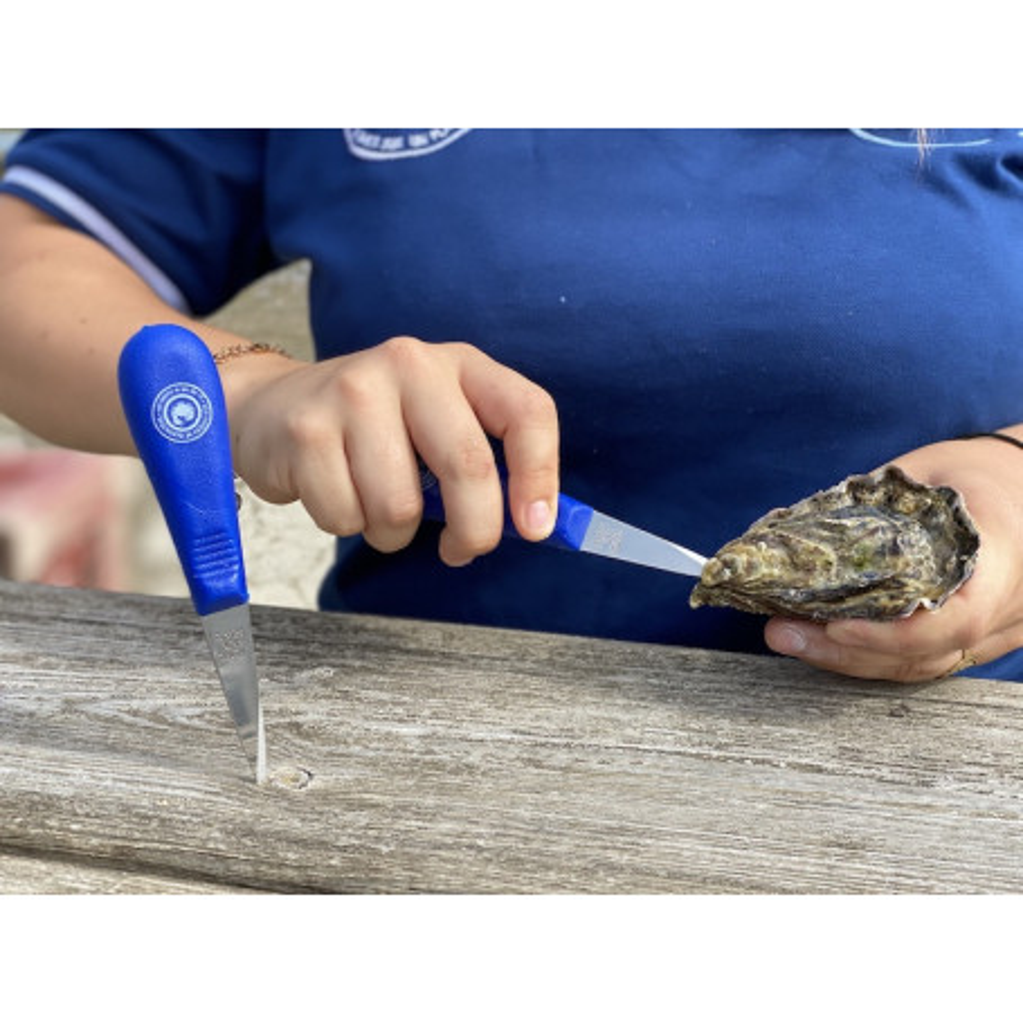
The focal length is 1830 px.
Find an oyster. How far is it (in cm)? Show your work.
Location: (848, 554)
Edge pixels: (698, 583), (974, 529)
Size in the image = sqrt((974 - 698)^2 + (583 - 529)^2) = 281 px
Real size: about 10.8 cm
Distance = focal length * real size / size in the image = 1830 * 10.8 / 281 = 70.3 cm
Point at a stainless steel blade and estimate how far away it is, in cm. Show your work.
Location: (239, 677)
Edge pixels: (225, 610), (261, 781)
Size in the image = sqrt((261 - 225)^2 + (781 - 610)^2) = 175 px
Real size: about 6.1 cm
Distance = focal length * real size / size in the image = 1830 * 6.1 / 175 = 63.8 cm
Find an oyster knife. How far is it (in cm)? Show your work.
Location: (198, 500)
Edge pixels: (158, 324), (261, 779)
Size in the image = sqrt((261 - 158)^2 + (779 - 324)^2) = 467 px
Real size: about 15.7 cm
Distance = focal length * real size / size in the image = 1830 * 15.7 / 467 = 61.5 cm
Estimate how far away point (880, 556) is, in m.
0.70
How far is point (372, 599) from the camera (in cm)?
91.8
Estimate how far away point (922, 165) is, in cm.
82.4
